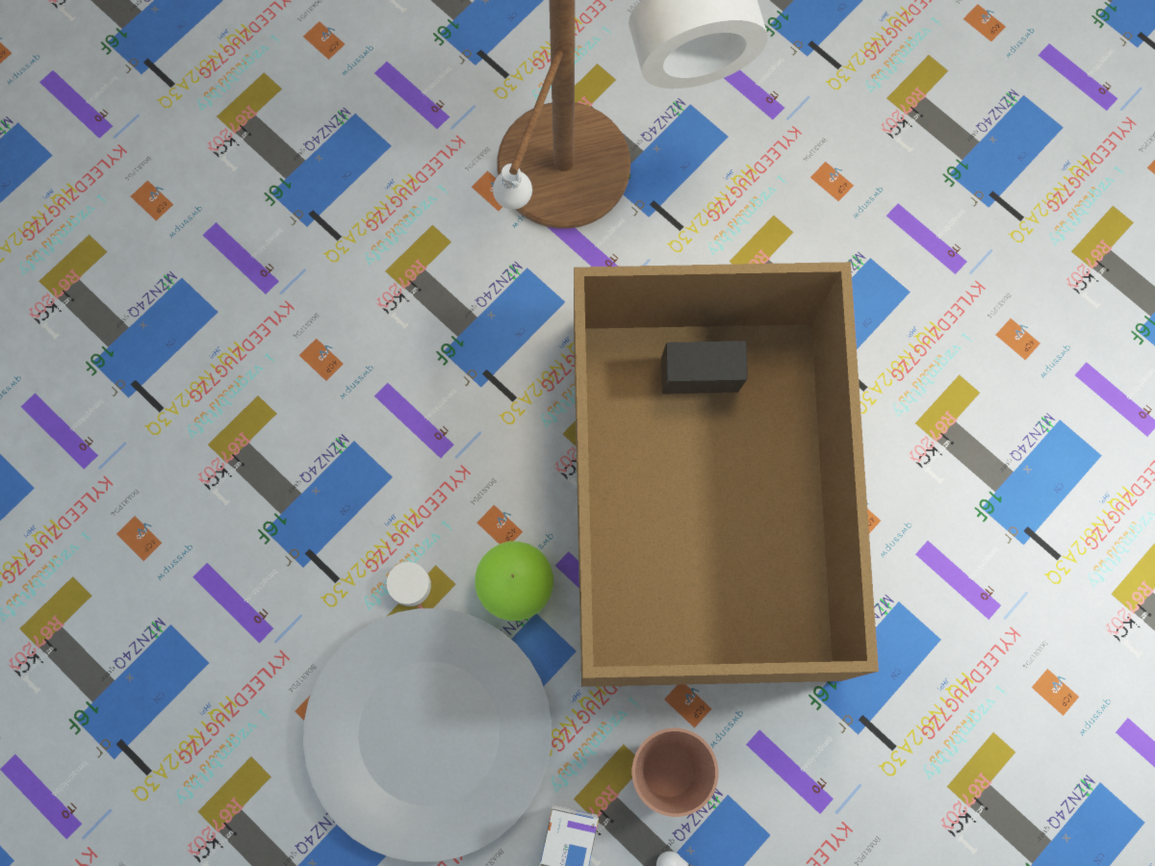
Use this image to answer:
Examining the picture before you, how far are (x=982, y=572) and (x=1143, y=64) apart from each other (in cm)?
60.2

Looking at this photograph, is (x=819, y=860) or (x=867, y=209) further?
(x=867, y=209)

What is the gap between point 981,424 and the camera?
1.461m

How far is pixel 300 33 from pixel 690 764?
891mm

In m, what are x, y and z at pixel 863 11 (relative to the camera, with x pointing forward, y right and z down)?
(1.565, 0.319, -0.470)

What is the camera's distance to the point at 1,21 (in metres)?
1.557

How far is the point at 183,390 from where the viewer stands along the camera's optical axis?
1464 mm

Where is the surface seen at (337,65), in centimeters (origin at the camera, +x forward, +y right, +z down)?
(154.7, -26.4, -40.4)

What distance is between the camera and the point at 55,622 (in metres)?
1.410

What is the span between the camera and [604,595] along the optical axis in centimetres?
141.6

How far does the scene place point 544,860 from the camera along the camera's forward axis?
1.267m

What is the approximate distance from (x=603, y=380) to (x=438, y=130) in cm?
33.4

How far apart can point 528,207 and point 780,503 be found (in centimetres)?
41.0

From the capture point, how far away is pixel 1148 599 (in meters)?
1.421

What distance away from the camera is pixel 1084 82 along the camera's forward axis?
1548mm

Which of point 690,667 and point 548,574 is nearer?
point 690,667
